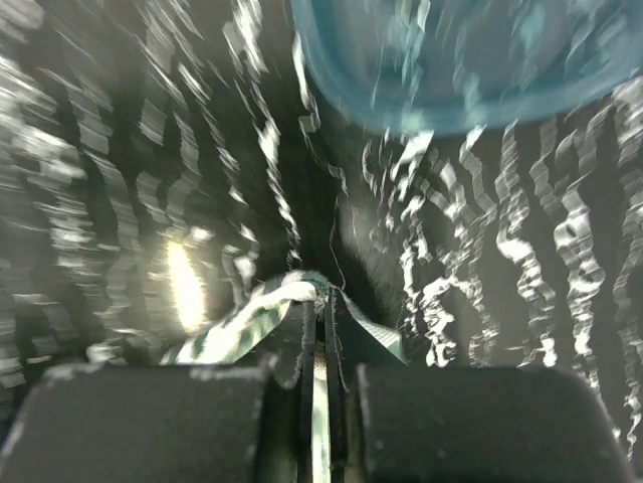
From the viewpoint of this photo, point (228, 395) is 41mm away.
From the viewpoint of this photo, point (531, 333) is 370mm away.
From the viewpoint of this photo, point (239, 277) is 352mm away.
From the viewpoint of this photo, point (309, 46) is 255mm away.
From the viewpoint of this photo, point (354, 225) is 349mm away.
From the viewpoint of this photo, point (335, 125) is 336mm away.
